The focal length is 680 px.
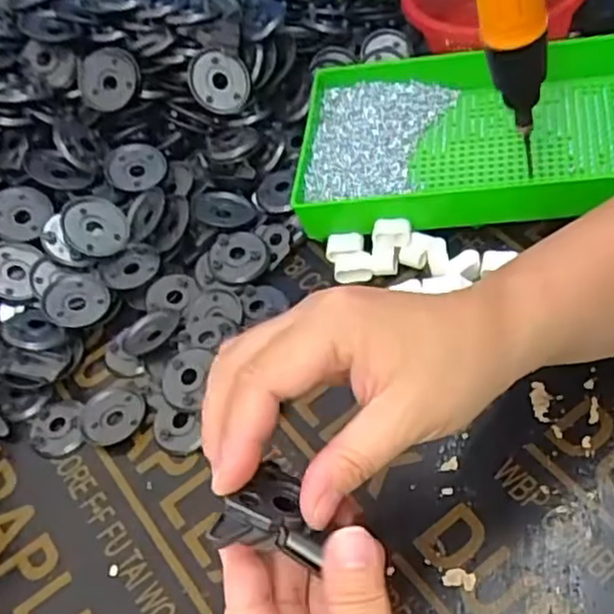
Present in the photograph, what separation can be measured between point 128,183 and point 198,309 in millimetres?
123

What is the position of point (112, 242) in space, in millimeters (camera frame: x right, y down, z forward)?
(-132, -39, 550)

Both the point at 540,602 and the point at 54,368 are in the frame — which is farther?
the point at 54,368

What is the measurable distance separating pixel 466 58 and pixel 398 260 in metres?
0.176

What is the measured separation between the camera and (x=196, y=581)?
382 mm

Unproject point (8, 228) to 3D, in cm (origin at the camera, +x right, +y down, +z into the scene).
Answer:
(-20.1, -4.6, 55.6)

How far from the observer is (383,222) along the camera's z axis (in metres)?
0.477

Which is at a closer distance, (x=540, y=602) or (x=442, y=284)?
(x=540, y=602)

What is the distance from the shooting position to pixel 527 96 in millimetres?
377

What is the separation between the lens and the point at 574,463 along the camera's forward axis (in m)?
0.355

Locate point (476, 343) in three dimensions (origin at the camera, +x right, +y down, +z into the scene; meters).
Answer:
(0.071, 0.015, 0.281)

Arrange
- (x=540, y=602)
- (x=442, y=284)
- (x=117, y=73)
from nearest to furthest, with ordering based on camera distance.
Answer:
(x=540, y=602) < (x=442, y=284) < (x=117, y=73)

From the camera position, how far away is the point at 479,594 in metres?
0.325

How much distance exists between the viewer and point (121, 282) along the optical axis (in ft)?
1.757

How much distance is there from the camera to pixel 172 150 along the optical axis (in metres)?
0.586

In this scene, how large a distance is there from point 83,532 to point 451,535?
8.81 inches

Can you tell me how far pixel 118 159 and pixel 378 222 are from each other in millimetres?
214

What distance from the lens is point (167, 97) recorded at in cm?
59.3

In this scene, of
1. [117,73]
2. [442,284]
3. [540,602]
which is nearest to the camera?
[540,602]

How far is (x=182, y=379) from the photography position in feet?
1.489

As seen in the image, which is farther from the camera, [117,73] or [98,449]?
[117,73]

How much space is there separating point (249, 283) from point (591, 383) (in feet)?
0.808

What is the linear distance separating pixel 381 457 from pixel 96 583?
224 mm
